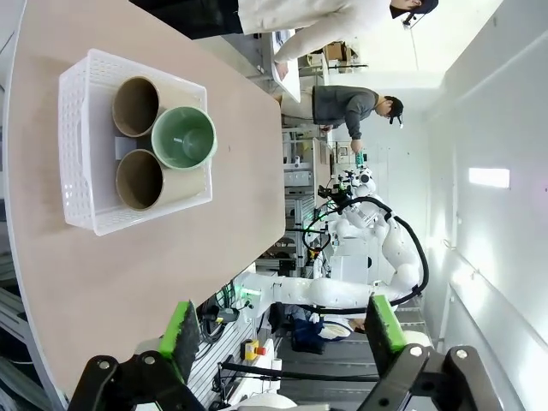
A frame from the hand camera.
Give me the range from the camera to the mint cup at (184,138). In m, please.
0.441 m.
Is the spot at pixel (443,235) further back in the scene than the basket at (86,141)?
Yep.
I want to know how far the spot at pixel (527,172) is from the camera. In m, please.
1.752 m.
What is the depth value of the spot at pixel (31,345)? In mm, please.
297 mm.
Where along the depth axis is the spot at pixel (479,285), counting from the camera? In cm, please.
256.3 cm.
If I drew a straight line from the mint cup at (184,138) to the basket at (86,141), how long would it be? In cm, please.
17.6 cm.
